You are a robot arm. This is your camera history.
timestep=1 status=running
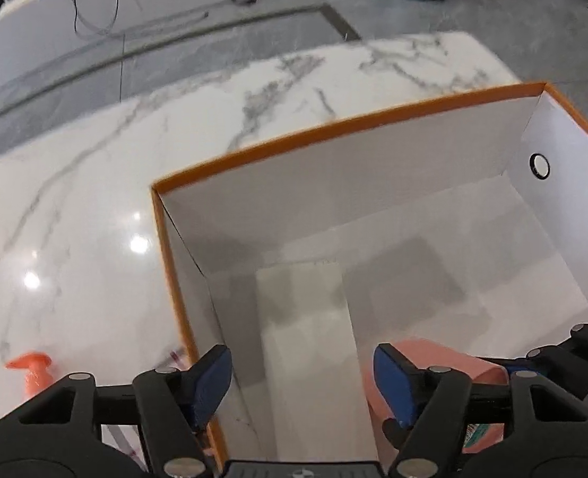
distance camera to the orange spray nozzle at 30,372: 238 mm.
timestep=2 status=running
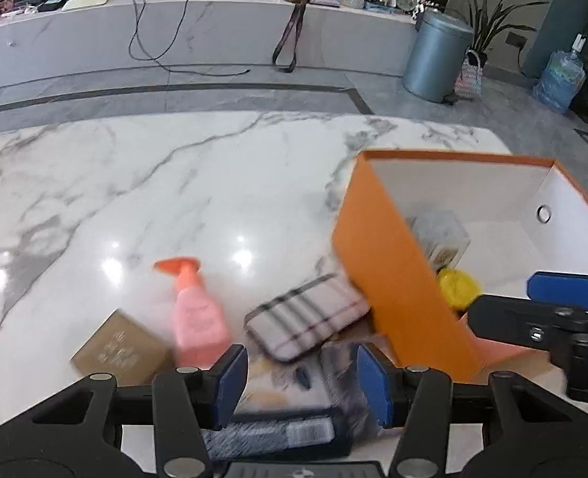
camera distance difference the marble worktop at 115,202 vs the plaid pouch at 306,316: 88 mm.
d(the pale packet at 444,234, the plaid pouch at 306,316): 169 mm.
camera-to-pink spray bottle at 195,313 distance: 283 mm.
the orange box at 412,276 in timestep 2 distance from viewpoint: 272 mm.
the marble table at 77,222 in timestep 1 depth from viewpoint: 336 mm.
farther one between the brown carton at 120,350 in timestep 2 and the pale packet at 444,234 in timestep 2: The pale packet.
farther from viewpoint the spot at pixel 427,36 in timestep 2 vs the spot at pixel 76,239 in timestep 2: The spot at pixel 427,36 in timestep 2.
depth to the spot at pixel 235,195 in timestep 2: 437 mm.
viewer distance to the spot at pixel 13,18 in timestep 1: 1032 mm.
